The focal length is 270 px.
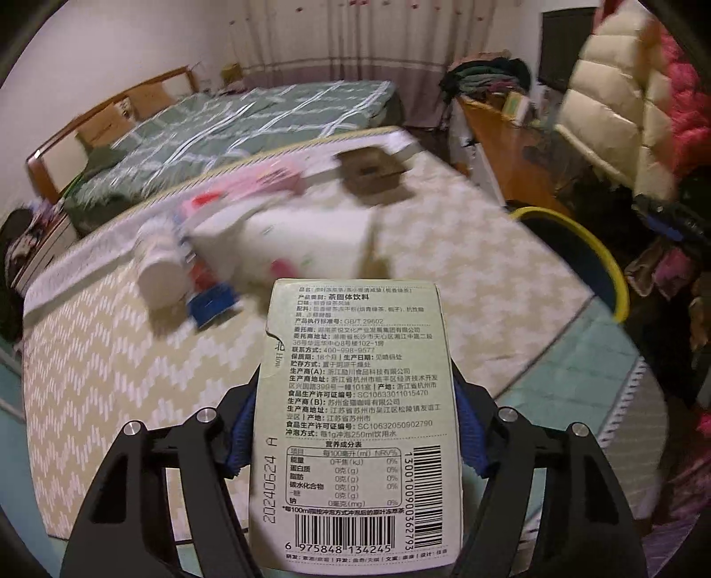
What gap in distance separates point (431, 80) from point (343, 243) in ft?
9.483

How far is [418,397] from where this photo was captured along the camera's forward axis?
0.281ft

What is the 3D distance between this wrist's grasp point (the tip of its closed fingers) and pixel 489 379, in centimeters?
9.3

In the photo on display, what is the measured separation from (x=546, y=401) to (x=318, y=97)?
1700mm

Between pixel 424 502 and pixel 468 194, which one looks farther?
pixel 468 194

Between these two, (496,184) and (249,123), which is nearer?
(496,184)

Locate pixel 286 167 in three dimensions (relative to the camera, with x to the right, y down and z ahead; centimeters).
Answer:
(-6.8, -12.8, 25.2)

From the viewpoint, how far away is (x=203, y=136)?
964 millimetres

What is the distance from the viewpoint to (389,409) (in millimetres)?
83

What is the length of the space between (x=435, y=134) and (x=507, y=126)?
141.1cm

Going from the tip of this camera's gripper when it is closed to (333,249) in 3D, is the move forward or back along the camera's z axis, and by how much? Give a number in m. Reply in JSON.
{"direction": "forward", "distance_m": 0.020}

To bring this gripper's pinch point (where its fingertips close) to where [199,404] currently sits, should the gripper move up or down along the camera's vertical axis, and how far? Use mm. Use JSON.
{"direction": "down", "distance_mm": 36}

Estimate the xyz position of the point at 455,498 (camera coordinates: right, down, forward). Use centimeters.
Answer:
(3.3, 6.5, 6.5)

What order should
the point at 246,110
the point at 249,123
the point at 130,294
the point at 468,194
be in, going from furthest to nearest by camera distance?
the point at 246,110, the point at 249,123, the point at 468,194, the point at 130,294

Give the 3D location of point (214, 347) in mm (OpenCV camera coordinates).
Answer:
(-95, 37, 169)

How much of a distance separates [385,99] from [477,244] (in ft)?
5.058

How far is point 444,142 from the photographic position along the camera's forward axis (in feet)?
7.252

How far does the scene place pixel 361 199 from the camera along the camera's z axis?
0.274 meters

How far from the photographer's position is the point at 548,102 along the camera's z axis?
1093 millimetres

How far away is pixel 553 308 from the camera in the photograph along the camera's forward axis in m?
0.187

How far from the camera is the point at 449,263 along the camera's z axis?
21.7cm

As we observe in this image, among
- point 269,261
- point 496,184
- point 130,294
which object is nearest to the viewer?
point 269,261

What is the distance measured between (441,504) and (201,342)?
0.176m

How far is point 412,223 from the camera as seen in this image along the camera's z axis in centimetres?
25.1

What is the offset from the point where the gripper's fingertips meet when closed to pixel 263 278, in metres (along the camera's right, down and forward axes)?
(-0.059, -0.045, 0.043)

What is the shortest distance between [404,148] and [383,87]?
5.429ft

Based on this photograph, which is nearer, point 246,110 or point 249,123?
point 249,123
